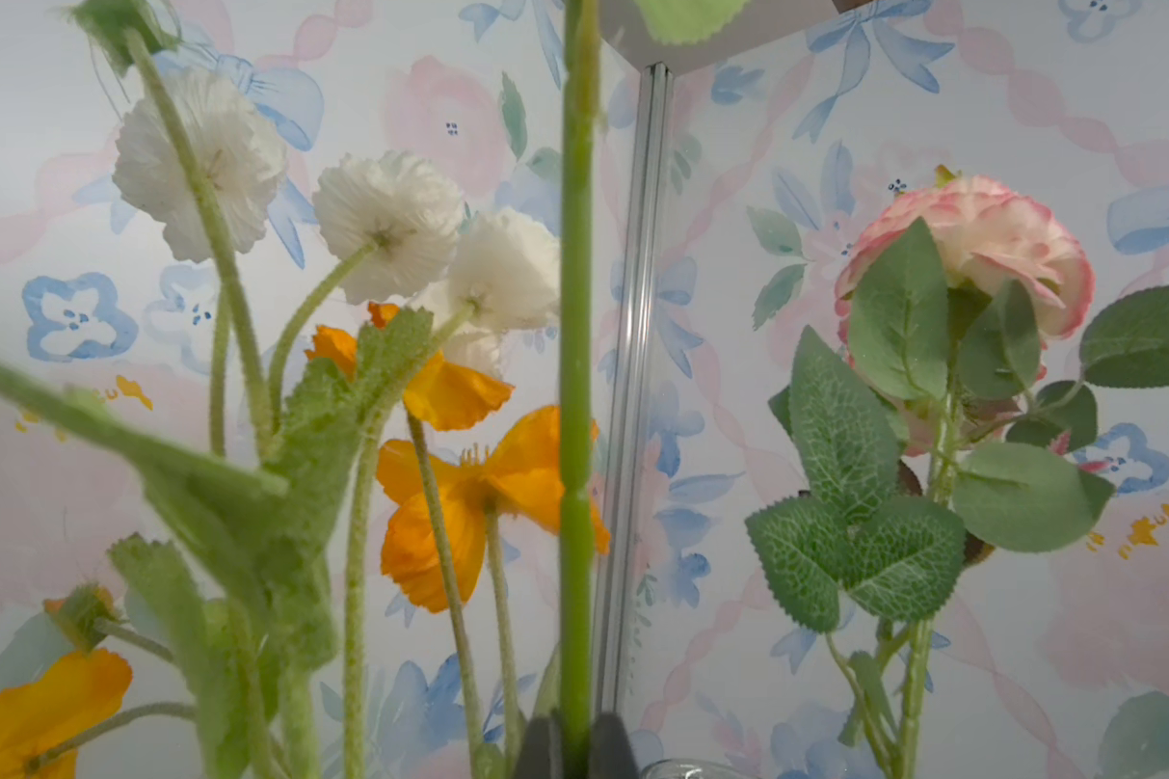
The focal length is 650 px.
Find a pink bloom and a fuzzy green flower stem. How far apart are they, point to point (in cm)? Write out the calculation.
Pink bloom: at (440, 106), depth ≈ 65.4 cm
Fuzzy green flower stem: at (350, 262), depth ≈ 22.3 cm
Offset in the image plane ≈ 22.7 cm
Depth offset = 65.4 - 22.3 = 43.1 cm
Total distance = √(offset in the image plane² + depth offset²) = √(22.7² + 43.1²) = 48.7 cm
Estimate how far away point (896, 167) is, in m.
0.696
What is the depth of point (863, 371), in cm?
20.1
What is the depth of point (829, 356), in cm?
19.2
